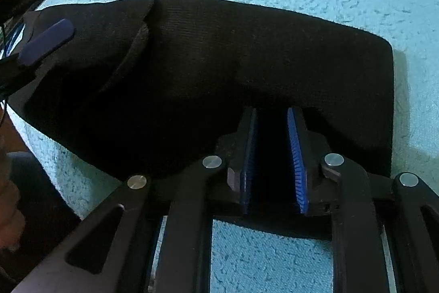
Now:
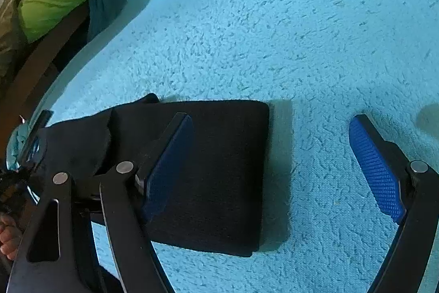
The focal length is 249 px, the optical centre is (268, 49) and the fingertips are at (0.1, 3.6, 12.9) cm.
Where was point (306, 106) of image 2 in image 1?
[420, 64]
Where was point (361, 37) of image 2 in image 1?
out of view
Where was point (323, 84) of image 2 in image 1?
[433, 46]
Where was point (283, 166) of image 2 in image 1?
[399, 127]
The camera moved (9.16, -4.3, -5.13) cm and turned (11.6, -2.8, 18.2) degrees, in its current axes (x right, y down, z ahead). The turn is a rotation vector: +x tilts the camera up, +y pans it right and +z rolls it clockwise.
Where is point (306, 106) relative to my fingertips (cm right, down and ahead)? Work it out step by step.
Match in image 1: (420, 64)
Lens distortion: too large to triangulate
Depth by eye ≈ 20.5 cm
Right of the camera = (x - centre x) × depth / focal length = (306 - 268) × 20.5 / 249 = 3.1 cm
Down from the camera = (y - centre y) × depth / focal length = (106 - 49) × 20.5 / 249 = 4.7 cm
Offset = (right, down, depth) - fingertips = (3.1, 4.7, 20.5) - (0.1, 3.6, 12.9) = (3.0, 1.1, 7.6) cm
Is that point where the fingertips would close? no
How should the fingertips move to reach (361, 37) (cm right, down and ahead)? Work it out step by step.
Match in image 1: out of view, so can't triangulate
Depth by eye ≈ 24.1 cm
Right of the camera ≈ 9.5 cm
Down from the camera ≈ -1.2 cm
Offset = (right, down, depth) - fingertips = (9.5, -1.2, 24.1) - (0.1, 3.6, 12.9) = (9.4, -4.8, 11.2) cm
Is that point where the fingertips would close? no
